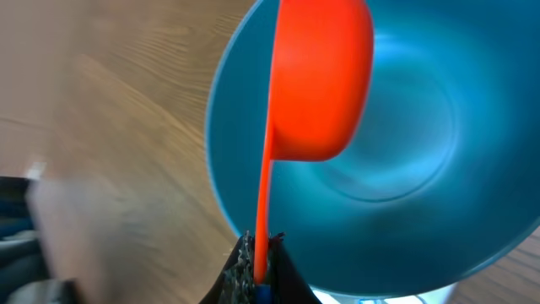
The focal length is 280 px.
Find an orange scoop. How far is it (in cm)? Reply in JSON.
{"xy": [323, 40], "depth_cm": 8.6}
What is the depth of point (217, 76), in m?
0.17
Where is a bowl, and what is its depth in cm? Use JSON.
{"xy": [400, 214], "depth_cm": 15.3}
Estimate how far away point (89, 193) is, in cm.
51.2
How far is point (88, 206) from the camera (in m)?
0.51
